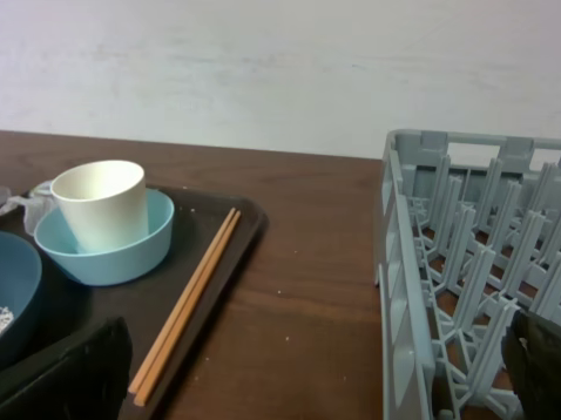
Is the gripper on the left-hand side of the brown tray at [78, 304]? Answer: No.
Does a forward move of 0.1 m leave the gripper's fingertips short of the brown tray at [78, 304]? Answer: Yes.
